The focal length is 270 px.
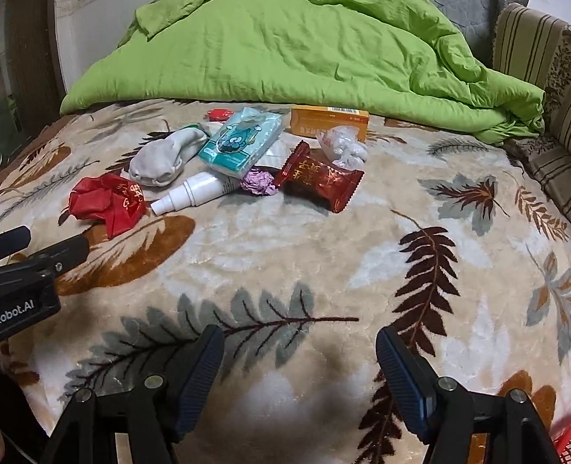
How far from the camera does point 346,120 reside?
0.33 m

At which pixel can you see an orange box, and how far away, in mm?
[329, 121], 331 mm

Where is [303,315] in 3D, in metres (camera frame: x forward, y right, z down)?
(0.164, 0.011, 0.053)

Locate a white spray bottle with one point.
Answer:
(194, 192)

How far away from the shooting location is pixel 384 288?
7.08 inches

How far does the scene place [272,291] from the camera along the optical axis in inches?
6.97

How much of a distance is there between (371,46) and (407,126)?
9.47 inches

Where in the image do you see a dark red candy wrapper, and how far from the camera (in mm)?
(319,177), 237 mm

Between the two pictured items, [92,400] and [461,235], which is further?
[461,235]

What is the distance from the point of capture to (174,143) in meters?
0.26

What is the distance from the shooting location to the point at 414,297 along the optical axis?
0.566 feet

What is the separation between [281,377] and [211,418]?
1.90 inches

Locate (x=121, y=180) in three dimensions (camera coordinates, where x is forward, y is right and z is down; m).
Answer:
(0.214, -0.156, -0.052)

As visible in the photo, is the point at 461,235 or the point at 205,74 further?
the point at 205,74

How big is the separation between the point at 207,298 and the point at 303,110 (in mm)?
270

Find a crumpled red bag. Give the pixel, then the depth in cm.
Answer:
(105, 203), 21.1 cm

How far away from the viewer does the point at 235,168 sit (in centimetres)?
22.3

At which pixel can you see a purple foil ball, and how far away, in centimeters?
(258, 181), 24.8 centimeters

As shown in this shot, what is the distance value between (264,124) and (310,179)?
0.07 m

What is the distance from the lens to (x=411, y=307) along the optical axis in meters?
0.17

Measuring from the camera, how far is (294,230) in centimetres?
22.3

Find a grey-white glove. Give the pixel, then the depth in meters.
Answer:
(166, 156), 0.253 meters

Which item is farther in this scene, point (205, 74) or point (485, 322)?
point (205, 74)
